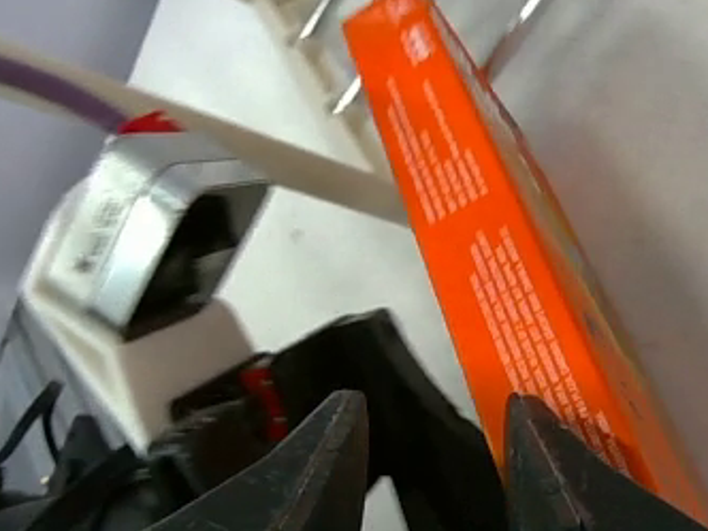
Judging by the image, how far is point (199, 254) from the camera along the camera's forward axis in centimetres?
20.6

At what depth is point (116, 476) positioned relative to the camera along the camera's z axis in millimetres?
225

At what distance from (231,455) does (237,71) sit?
0.371 metres

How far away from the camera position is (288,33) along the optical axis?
39.7 centimetres

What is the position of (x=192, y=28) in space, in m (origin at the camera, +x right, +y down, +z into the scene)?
(-0.104, -0.155, 0.567)

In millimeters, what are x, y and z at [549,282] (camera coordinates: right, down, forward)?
(39, 3, 163)

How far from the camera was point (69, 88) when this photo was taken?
228 millimetres

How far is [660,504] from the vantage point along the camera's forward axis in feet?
0.285

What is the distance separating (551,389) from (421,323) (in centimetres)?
17.8

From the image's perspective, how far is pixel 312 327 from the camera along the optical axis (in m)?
0.391

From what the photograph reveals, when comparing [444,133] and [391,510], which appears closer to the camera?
[444,133]

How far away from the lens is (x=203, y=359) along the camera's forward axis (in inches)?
8.49

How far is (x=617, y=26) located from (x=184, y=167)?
0.172m

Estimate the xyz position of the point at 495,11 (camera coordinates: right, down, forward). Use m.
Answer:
(0.057, -0.102, 0.337)

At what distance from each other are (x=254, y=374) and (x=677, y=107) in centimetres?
15.5

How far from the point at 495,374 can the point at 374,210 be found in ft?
0.497

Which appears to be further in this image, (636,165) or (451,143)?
(636,165)

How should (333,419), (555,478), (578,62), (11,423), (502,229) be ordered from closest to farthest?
1. (555,478)
2. (333,419)
3. (502,229)
4. (578,62)
5. (11,423)

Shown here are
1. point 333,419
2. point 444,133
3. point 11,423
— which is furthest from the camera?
point 11,423

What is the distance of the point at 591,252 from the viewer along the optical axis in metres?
0.274

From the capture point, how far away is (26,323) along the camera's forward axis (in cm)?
70.3

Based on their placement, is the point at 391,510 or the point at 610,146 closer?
the point at 610,146
